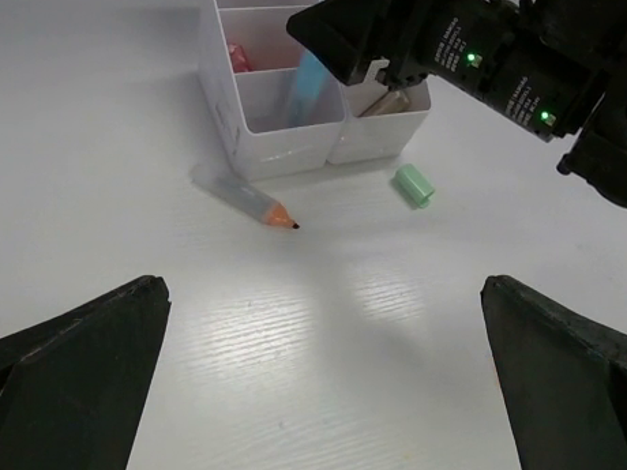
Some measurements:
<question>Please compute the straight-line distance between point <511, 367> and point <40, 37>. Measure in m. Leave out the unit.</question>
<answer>0.542</answer>
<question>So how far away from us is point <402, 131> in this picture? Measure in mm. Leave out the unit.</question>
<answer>511</answer>
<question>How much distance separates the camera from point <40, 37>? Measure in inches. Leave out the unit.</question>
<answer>20.3</answer>
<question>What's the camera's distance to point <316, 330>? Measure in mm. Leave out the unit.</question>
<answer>438</answer>
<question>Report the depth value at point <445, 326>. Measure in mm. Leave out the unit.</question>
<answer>469</answer>
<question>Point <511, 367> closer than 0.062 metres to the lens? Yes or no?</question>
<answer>no</answer>
